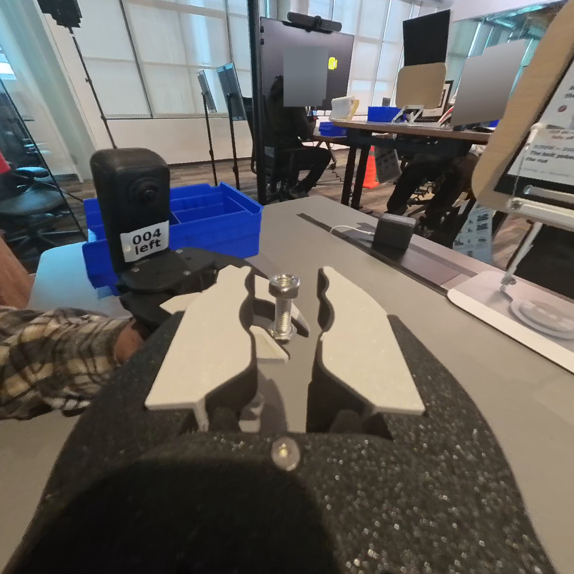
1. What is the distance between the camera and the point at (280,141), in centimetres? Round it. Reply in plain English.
The point at (280,141) sits 221 centimetres from the camera.
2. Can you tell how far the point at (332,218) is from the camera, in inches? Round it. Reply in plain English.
The distance from the camera to the point at (332,218) is 27 inches.
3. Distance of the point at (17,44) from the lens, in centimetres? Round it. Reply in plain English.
Measured from the camera, the point at (17,44) is 271 centimetres away.
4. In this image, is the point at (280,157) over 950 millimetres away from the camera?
Yes.
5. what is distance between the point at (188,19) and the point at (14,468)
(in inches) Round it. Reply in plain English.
In the real scene, the point at (188,19) and the point at (14,468) are separated by 213 inches, point to point.
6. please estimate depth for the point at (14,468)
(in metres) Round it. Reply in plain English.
The camera sees the point at (14,468) at a depth of 0.21 metres.
